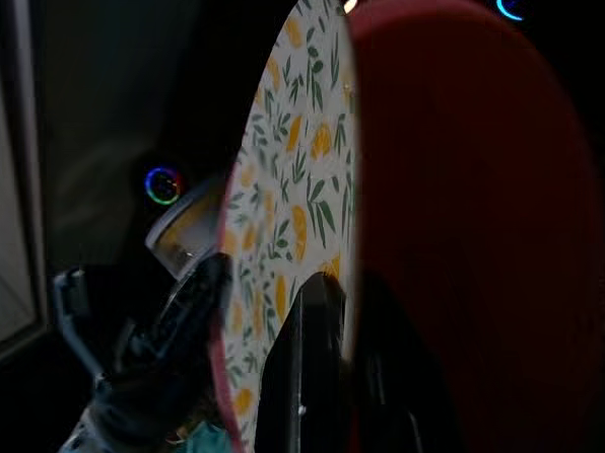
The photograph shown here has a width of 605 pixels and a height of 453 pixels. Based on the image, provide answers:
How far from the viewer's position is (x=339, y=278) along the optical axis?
93 mm

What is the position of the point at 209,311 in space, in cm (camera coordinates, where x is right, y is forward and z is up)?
(-5.7, 25.3, -5.2)

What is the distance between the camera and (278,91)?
174 mm

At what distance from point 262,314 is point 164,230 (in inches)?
23.93

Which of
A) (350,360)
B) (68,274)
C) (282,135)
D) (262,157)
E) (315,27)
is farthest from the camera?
(68,274)

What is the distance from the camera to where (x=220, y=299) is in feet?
0.83

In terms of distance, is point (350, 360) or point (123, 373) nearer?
point (350, 360)

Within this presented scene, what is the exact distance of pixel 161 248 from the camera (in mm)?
781

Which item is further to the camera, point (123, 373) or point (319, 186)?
point (123, 373)

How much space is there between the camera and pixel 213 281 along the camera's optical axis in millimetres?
250

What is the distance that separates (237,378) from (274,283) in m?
0.07

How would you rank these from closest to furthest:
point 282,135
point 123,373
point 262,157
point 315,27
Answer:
point 315,27 → point 282,135 → point 262,157 → point 123,373

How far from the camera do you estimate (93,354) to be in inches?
10.75

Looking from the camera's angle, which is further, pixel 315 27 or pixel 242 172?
pixel 242 172

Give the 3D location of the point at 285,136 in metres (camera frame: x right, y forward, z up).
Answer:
(-0.007, 0.168, 0.037)

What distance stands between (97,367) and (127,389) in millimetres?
34

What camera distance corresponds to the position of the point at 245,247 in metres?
0.23

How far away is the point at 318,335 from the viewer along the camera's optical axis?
0.08 meters

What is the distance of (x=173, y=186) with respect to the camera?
0.79 meters

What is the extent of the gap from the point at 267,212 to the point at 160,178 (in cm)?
65.4

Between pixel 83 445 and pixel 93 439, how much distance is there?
16 millimetres

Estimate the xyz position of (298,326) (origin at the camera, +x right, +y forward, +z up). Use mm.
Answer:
(-1, 79, -19)

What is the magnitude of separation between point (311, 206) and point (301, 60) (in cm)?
5.3
